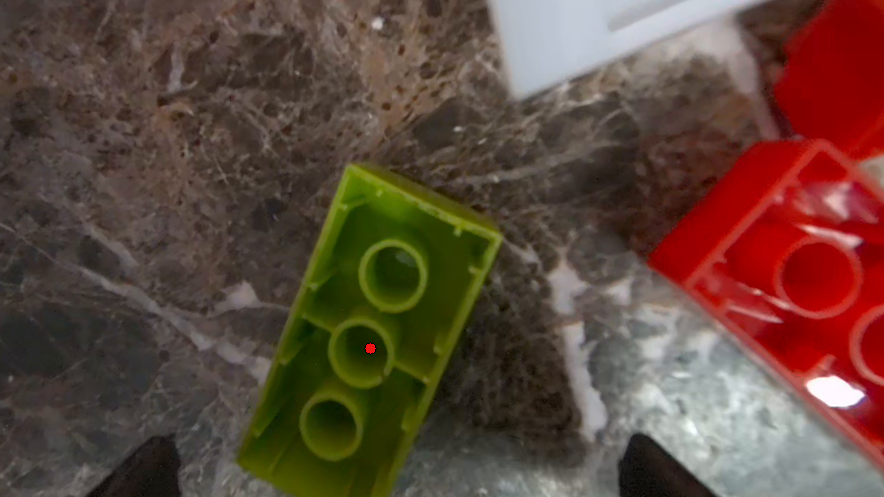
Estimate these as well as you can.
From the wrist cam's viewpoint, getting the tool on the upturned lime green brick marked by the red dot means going up.
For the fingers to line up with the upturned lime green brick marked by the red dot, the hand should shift 0.4 cm to the left.
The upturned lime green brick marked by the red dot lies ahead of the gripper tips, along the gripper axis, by 1.4 cm.
